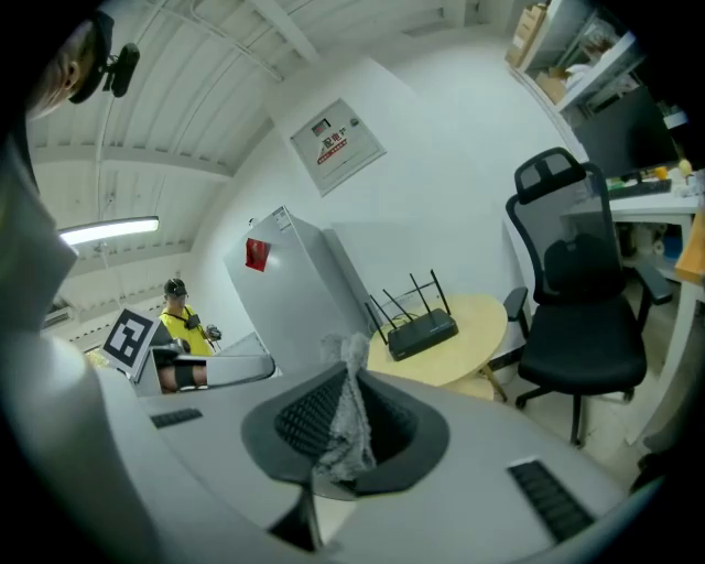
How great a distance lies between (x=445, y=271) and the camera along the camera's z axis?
886mm

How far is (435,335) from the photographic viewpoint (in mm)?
510

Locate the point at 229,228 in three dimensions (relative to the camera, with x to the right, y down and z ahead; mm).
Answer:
(-1425, -604, 1643)

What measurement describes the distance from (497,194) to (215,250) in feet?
9.41

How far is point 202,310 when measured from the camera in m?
2.30

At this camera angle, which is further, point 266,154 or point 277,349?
point 266,154

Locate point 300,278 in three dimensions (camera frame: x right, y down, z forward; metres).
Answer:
(-0.254, -0.010, 0.797)

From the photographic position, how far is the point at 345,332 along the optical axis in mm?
803

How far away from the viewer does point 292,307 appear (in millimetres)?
825

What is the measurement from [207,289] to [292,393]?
297.7 cm

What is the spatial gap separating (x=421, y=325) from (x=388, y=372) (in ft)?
0.73

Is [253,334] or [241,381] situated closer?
[241,381]

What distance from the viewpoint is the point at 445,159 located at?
2.463 feet

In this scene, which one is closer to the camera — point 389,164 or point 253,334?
point 389,164

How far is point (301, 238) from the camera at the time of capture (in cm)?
78.8

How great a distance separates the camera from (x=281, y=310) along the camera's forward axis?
0.84 m

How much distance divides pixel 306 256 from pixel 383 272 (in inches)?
18.78
